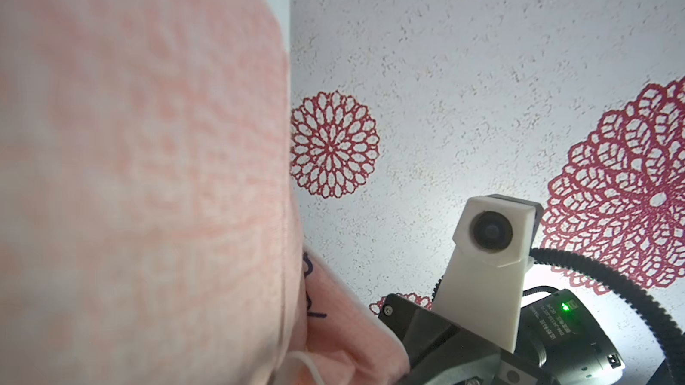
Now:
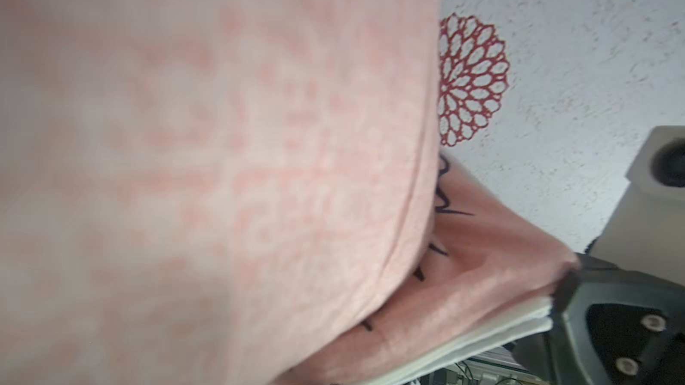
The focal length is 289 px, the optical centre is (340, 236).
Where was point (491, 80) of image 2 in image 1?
[367, 148]
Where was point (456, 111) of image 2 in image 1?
[340, 169]
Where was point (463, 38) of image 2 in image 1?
[345, 111]
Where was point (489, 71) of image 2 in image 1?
[365, 141]
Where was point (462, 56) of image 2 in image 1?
[344, 125]
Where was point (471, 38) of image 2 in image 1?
[351, 113]
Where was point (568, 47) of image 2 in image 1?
[418, 132]
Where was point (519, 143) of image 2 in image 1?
[388, 199]
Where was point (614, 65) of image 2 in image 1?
[446, 151]
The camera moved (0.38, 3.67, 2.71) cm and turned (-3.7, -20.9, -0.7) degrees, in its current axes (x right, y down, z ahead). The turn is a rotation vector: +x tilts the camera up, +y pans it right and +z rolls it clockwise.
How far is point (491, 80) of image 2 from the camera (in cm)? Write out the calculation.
Same point in image 1: (367, 148)
Lens distortion: small, but non-square pixels can throw off triangulation
Depth by eye ≈ 40.4 cm
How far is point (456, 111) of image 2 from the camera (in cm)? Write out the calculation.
Same point in image 1: (340, 169)
Lens distortion: small, but non-square pixels can throw off triangulation
Depth by eye ≈ 43.5 cm
